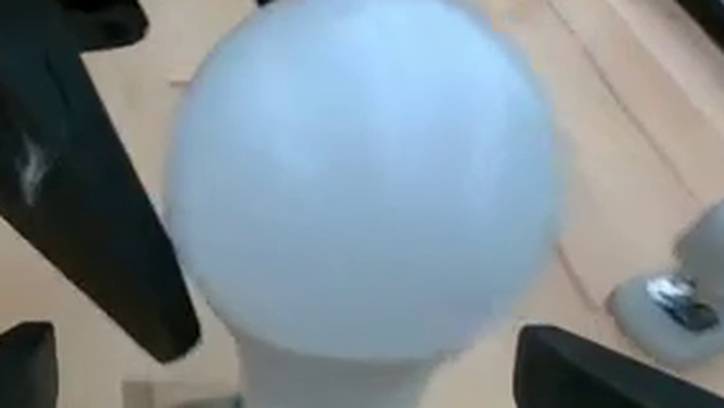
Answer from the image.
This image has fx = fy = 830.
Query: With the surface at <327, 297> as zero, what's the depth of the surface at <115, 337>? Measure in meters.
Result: The additional distance from the camera to the surface at <115, 337>, beyond the surface at <327, 297>, is 0.152 m.
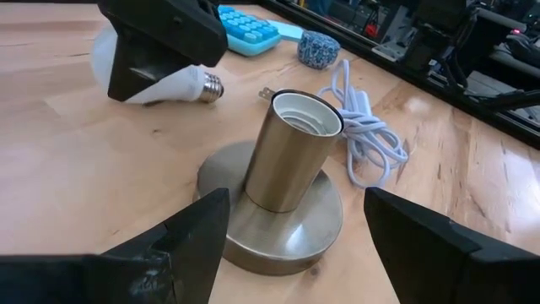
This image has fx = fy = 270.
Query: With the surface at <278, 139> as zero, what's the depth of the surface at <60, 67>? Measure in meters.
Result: The additional distance from the camera to the surface at <60, 67>, beyond the surface at <278, 139>, is 0.095 m.
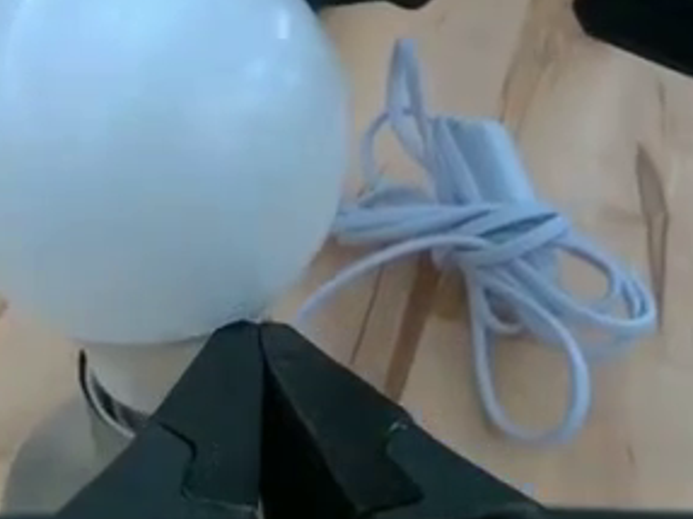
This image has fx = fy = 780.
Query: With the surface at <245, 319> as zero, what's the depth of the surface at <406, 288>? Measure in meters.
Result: The additional distance from the camera to the surface at <406, 288>, beyond the surface at <245, 319>, is 0.171 m.
